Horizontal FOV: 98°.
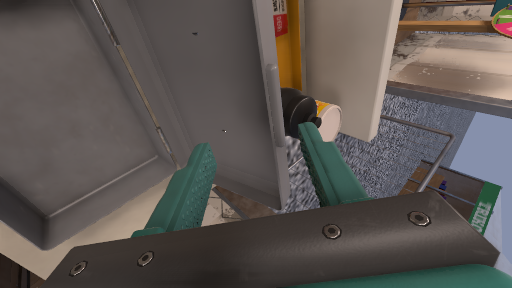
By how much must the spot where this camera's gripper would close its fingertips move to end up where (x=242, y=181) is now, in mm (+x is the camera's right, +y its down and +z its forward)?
(-17, 47, 135)

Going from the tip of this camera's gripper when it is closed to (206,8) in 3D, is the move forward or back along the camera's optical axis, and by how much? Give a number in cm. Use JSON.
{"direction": "forward", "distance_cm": 2.4}

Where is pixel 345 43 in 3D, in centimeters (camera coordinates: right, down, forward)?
(17.0, -19.1, 42.6)

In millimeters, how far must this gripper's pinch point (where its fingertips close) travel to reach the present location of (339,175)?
71

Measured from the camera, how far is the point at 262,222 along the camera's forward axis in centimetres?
6.4

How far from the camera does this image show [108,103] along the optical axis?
283 millimetres

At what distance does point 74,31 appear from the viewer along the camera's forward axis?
9.38 inches

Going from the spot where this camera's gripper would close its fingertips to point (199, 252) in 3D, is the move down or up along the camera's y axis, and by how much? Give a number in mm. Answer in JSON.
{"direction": "down", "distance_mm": 28}

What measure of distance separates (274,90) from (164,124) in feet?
0.599

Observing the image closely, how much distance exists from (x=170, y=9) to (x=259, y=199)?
0.210m

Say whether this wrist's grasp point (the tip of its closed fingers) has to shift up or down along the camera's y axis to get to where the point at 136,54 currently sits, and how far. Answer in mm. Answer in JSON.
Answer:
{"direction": "up", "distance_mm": 96}

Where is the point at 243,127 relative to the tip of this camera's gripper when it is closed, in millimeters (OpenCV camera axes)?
(-13, -19, 84)

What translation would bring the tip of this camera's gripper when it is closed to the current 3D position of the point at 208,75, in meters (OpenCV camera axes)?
(-0.046, -0.068, 0.067)

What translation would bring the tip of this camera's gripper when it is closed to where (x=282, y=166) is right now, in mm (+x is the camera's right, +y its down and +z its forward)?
(26, 20, 62)

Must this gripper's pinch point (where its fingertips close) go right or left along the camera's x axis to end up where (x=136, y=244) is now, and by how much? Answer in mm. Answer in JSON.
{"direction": "left", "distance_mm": 35}

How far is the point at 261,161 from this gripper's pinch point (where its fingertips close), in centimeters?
10.4

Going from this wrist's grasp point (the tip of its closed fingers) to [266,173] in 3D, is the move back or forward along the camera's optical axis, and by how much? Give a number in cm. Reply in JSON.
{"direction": "forward", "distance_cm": 11.0}

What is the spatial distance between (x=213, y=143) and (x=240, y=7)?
0.165 m

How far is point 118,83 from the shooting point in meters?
0.281

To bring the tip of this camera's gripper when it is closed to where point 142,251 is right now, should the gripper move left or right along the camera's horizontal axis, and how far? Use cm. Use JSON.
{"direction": "left", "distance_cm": 3.2}
